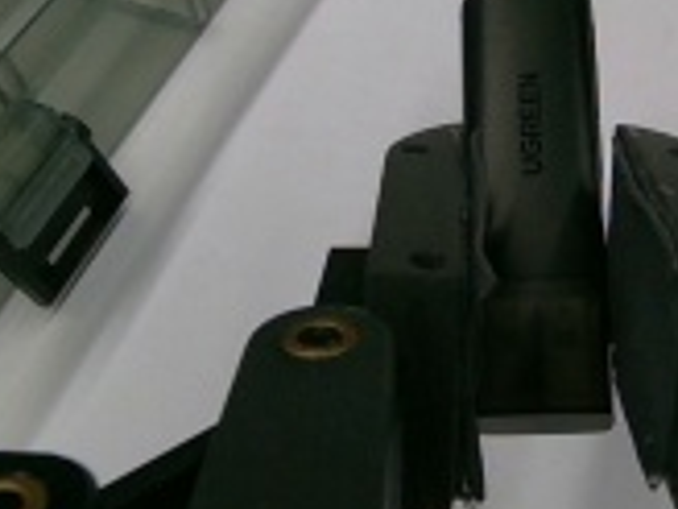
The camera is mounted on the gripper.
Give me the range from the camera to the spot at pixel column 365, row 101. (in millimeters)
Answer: It's about 192 millimeters away.
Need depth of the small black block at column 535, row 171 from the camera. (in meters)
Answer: 0.099 meters.
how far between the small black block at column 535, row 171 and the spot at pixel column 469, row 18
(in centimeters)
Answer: roughly 2.4 centimeters
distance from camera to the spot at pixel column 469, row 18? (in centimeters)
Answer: The depth is 11.1 centimeters.
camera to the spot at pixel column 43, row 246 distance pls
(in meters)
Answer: About 0.170 meters from the camera.
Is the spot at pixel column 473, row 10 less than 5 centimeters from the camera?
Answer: no
